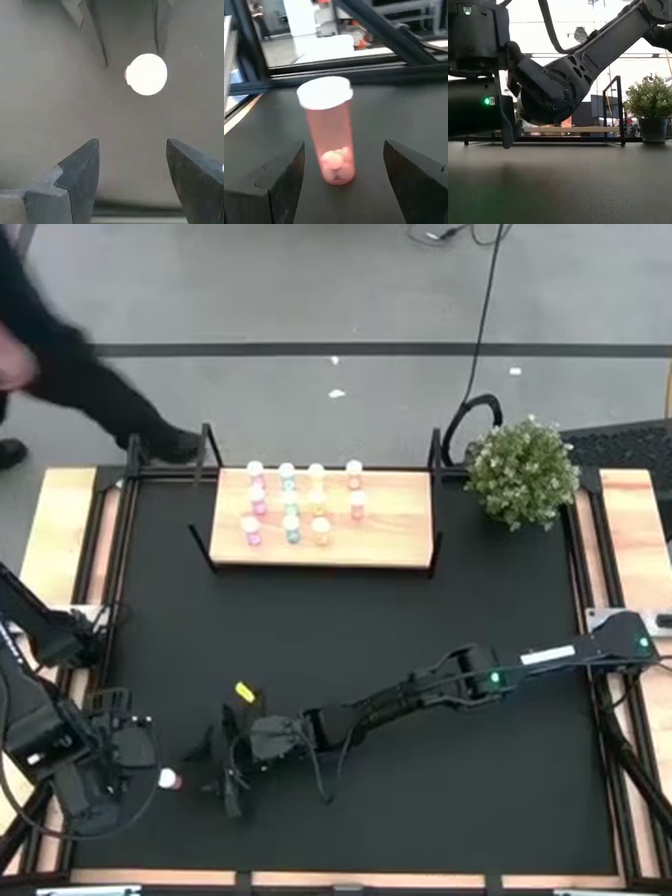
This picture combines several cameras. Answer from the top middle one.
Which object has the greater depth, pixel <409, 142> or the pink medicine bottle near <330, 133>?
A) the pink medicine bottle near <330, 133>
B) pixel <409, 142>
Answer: B
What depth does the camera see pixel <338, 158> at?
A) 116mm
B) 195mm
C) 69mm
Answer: A
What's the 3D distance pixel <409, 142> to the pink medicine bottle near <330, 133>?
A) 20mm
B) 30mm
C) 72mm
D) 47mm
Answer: C
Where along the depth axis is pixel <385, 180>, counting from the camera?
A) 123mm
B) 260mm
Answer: A
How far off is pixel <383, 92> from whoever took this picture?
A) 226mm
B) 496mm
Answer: A
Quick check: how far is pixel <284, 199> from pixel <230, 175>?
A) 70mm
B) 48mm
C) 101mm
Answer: C
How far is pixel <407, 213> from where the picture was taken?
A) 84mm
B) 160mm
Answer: A
